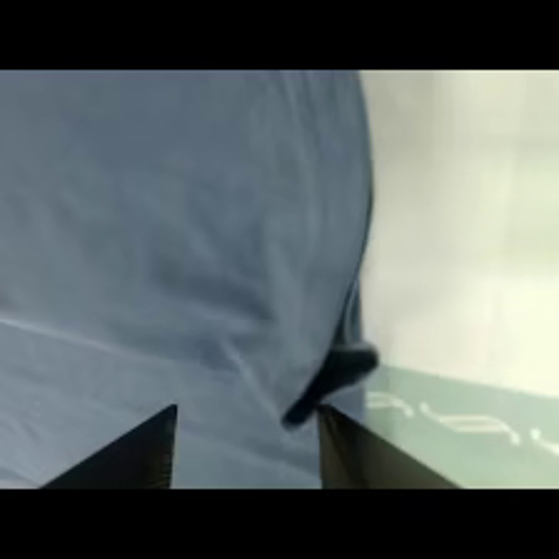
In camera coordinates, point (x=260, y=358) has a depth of 237 millimetres.
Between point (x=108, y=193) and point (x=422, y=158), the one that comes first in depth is point (x=422, y=158).
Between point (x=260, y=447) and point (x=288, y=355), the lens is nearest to point (x=288, y=355).
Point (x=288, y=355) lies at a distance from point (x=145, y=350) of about 79 millimetres.
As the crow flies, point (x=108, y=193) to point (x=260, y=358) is 89 millimetres.
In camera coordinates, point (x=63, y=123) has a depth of 208 millimetres.
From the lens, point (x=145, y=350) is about 273 millimetres away.
